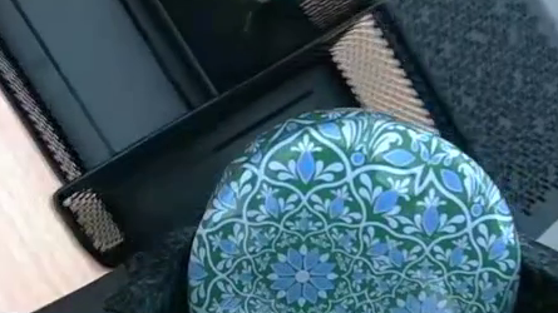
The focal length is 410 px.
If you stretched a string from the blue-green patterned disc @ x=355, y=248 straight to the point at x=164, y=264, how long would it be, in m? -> Close to 0.034 m.
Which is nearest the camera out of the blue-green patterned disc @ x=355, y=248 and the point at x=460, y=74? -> The nearer one is the blue-green patterned disc @ x=355, y=248.
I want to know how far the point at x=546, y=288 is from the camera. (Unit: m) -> Looks like 0.065 m.
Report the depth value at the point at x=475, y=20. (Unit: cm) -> Estimated at 53.1 cm.
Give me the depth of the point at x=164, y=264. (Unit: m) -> Roughly 0.074 m.
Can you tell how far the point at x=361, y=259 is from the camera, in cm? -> It's 7.0 cm away.
